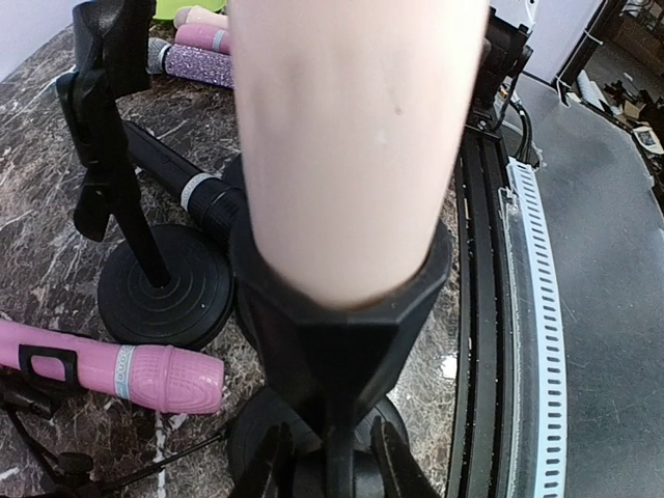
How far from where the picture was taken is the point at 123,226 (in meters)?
0.174

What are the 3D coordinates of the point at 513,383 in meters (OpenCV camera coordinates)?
(0.165, 0.116, 0.265)

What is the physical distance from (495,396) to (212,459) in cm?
22.8

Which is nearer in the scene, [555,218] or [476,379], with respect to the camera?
[476,379]

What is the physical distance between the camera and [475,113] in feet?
1.494

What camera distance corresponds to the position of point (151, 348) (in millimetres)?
204

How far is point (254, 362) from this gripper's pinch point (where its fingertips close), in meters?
0.166

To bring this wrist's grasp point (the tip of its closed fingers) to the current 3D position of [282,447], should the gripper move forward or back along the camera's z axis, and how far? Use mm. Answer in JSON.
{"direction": "back", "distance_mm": 19}

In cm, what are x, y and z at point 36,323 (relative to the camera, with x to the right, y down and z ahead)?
(-23.7, 6.0, 22.4)

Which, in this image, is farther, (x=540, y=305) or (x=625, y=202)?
(x=625, y=202)

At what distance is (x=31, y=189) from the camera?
11.18 inches

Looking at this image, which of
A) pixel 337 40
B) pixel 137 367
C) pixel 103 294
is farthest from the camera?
pixel 103 294

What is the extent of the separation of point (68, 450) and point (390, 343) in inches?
10.46

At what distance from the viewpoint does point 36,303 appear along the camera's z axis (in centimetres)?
23.2

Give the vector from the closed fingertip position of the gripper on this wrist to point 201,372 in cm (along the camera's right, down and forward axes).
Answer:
(-7.7, 2.1, 10.9)

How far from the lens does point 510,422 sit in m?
0.246

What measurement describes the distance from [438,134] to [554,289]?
1.198 ft

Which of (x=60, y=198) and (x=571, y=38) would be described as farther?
(x=571, y=38)

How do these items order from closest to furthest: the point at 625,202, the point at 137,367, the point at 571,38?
the point at 137,367
the point at 625,202
the point at 571,38

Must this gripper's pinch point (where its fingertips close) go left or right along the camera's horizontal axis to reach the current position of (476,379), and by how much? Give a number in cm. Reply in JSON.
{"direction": "right", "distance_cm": 12.5}

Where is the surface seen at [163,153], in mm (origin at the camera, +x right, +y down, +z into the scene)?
(-143, -87, 289)

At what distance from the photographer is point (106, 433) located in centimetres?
19.8

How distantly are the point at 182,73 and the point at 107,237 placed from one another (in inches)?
9.15

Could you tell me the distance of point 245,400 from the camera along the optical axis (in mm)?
232

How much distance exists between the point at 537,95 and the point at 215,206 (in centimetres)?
64.0

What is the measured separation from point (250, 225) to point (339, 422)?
4.4 cm

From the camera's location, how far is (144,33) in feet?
0.408
